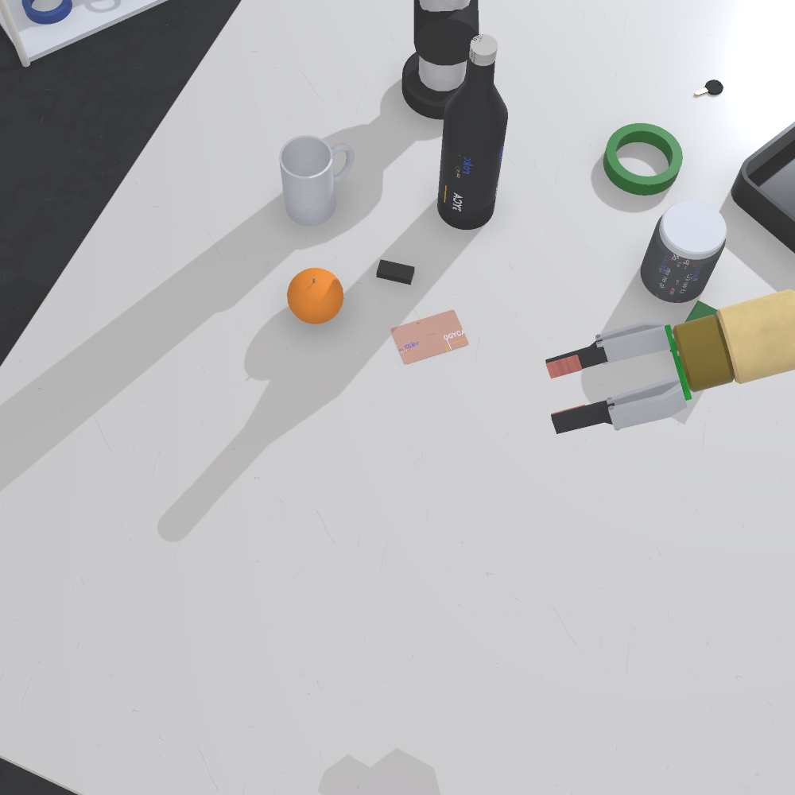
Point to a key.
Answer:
(711, 88)

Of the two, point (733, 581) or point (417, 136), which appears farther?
point (417, 136)

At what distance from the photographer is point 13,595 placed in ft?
4.23

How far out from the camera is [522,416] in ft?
4.58

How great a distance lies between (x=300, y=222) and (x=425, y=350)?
24.8cm

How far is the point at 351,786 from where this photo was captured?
47.41 inches

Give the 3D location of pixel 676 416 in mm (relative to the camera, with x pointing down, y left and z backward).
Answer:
(23, -340, -1398)

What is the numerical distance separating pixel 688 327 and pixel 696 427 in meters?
0.33

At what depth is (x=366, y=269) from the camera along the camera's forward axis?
148.4 centimetres

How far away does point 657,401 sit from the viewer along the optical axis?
104.6 cm

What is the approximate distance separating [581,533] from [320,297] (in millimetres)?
420

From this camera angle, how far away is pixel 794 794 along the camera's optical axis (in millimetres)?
1207

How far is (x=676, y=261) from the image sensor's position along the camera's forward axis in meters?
1.39

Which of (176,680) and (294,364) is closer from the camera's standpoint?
(176,680)

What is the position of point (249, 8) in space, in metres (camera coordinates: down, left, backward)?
(-0.569, 0.217, -1.678)

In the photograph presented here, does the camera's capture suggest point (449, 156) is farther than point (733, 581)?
Yes

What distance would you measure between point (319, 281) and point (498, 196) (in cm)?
29.6

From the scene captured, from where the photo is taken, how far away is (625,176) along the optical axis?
1.52 m
